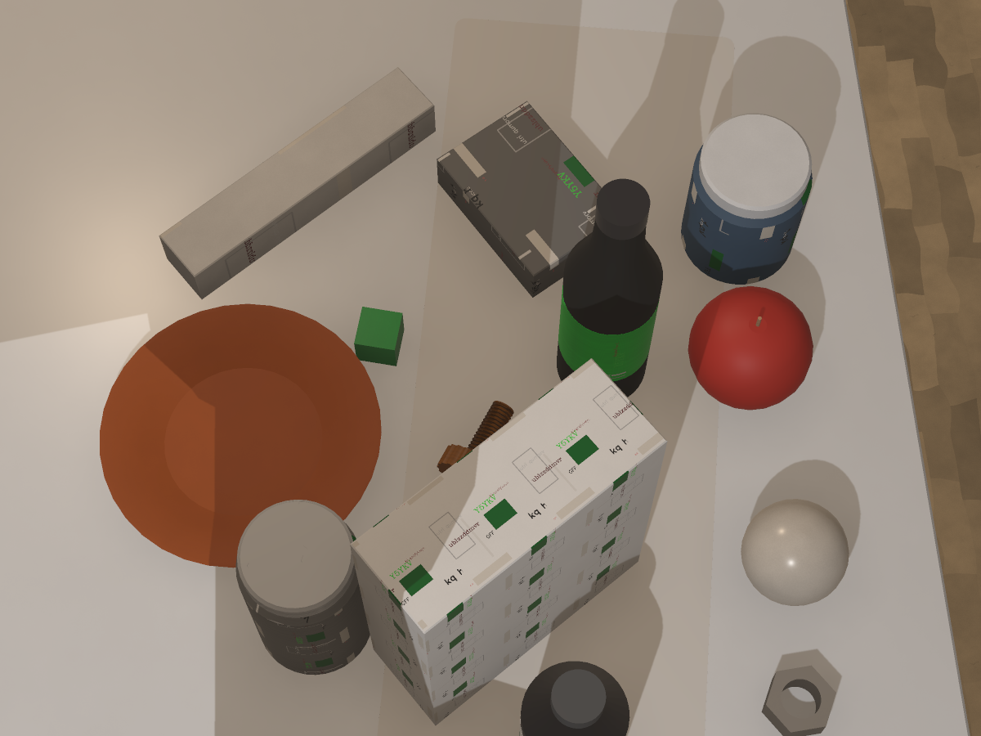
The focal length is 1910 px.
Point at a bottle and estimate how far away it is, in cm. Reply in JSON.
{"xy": [574, 702], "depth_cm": 104.1}
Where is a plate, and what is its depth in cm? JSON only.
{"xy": [236, 427], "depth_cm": 125.8}
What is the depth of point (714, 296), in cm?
129.9
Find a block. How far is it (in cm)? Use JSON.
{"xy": [379, 336], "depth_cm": 125.8}
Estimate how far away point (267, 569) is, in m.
1.08
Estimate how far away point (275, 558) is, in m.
1.08
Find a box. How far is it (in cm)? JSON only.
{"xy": [298, 182], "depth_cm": 129.1}
